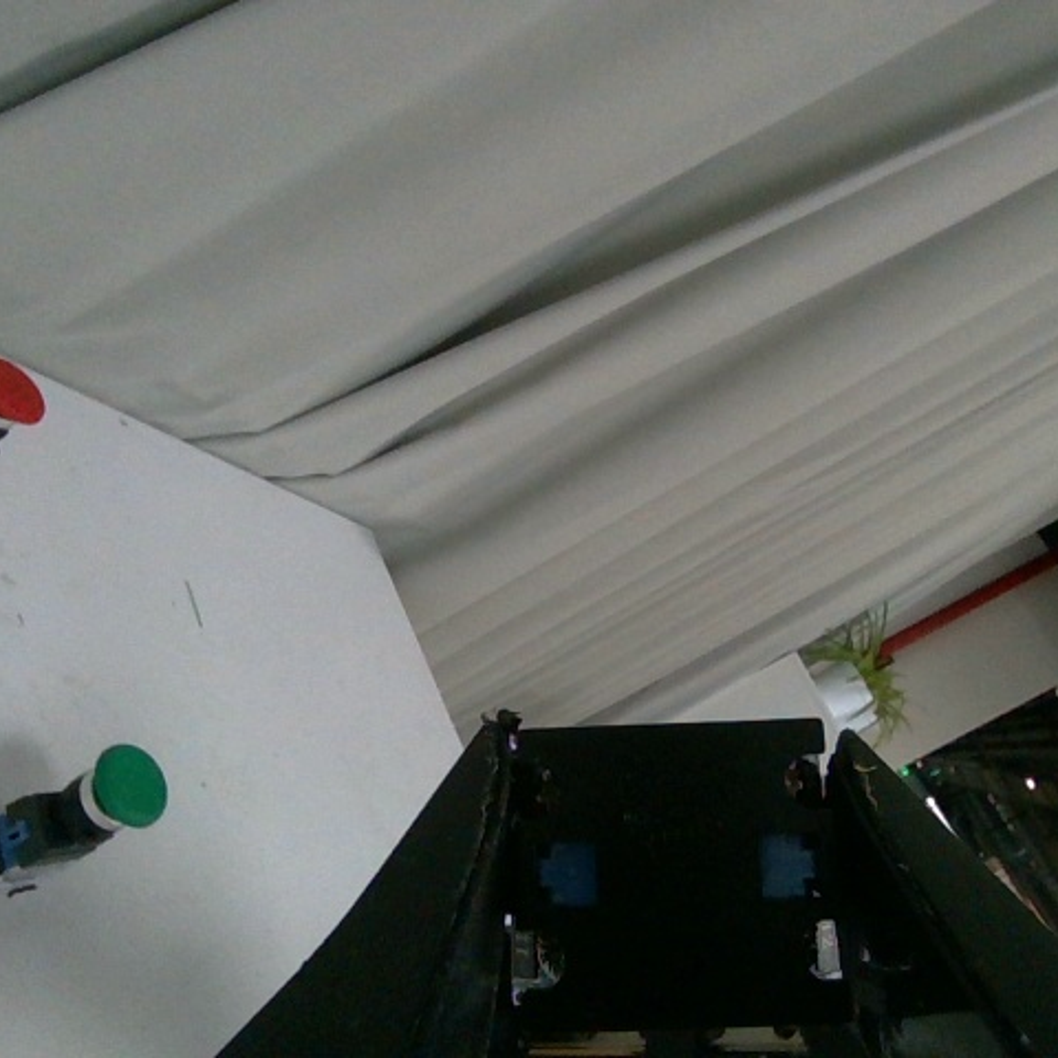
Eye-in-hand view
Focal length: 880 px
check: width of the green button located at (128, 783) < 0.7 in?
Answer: No.
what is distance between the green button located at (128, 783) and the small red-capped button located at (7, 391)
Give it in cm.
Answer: ~20.8 cm.
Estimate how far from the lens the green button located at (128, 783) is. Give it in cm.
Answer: ~37.8 cm.
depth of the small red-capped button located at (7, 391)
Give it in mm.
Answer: ~433 mm.
